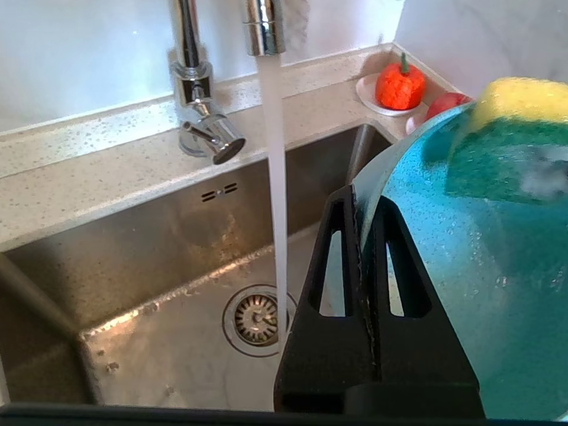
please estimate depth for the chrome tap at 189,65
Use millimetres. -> 387
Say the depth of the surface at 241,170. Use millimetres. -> 500
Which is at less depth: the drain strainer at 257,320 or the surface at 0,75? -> surface at 0,75
